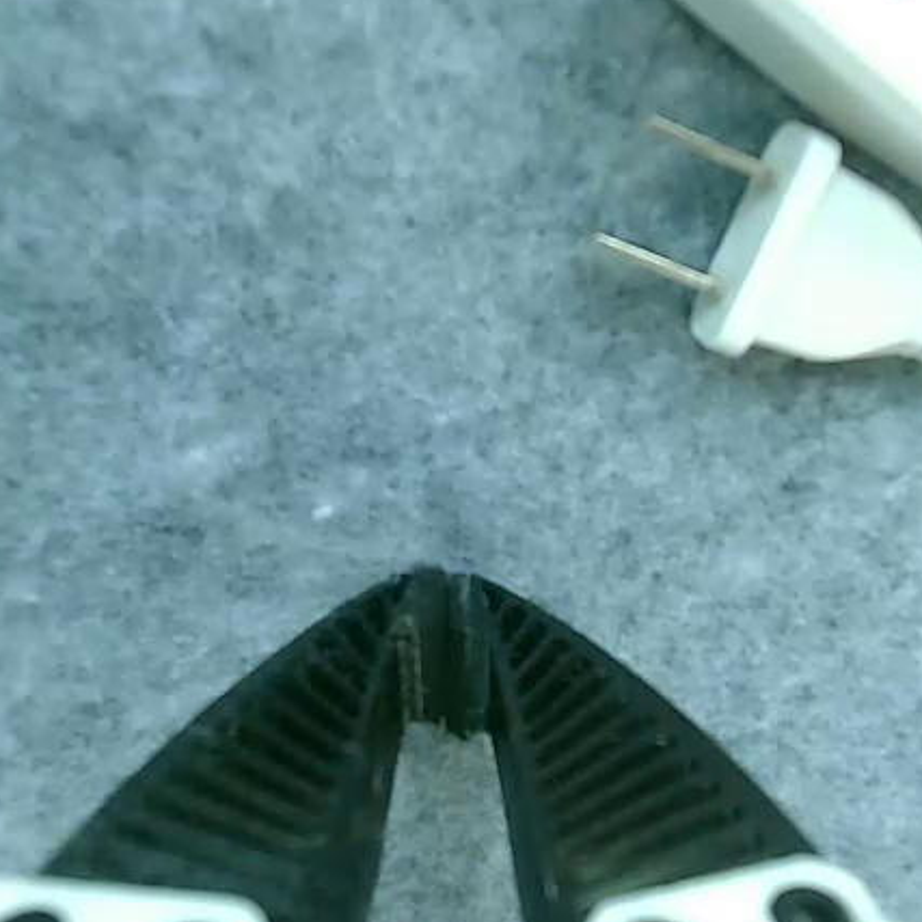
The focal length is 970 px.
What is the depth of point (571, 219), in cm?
10.9
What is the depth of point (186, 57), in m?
0.104
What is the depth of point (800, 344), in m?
0.103
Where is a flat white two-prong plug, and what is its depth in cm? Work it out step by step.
Location: (828, 279)
Edges: (768, 349), (891, 196)
Size in the image = √((891 − 768)² + (349 − 196)²) = 196 px
Real size ≈ 2.0 cm
Depth = focal length × real size ÷ size in the image = 970 × 2.0 ÷ 196 = 9.9 cm
